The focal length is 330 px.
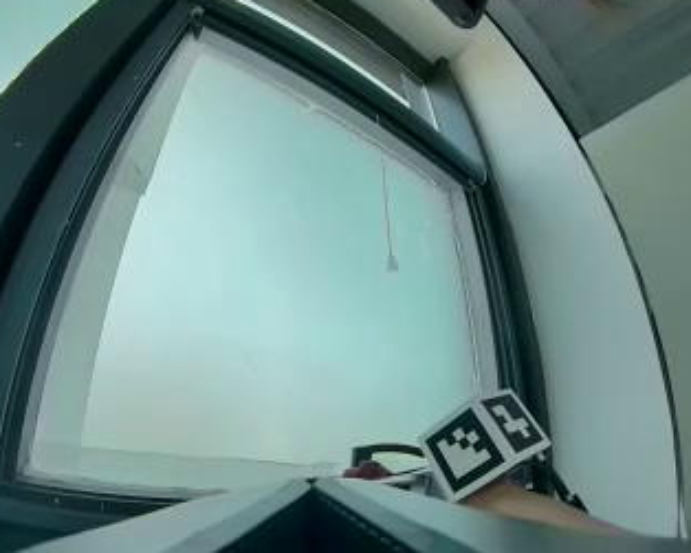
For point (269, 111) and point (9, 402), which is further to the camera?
point (269, 111)

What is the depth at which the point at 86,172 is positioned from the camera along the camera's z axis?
270 mm

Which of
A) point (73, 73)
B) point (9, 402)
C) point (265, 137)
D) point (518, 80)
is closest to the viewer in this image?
point (9, 402)

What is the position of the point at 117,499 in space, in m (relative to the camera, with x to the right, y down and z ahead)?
(-0.190, 0.186, 0.203)

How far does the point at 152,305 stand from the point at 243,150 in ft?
1.02

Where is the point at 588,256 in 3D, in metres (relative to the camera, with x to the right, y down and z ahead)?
(0.568, -0.058, 0.712)

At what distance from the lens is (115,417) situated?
272 mm

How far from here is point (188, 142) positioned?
46.6cm

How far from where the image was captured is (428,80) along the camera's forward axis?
130.6 cm

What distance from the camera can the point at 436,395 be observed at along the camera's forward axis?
604mm

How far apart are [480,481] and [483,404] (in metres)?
0.06

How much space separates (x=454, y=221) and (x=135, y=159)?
0.78 m

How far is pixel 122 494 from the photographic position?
21.2 centimetres

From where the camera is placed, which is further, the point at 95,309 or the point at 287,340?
the point at 287,340

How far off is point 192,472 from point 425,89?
1.49m

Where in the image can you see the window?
(282,280)

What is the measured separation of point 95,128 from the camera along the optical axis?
292mm

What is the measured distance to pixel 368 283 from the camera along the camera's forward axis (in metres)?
0.59
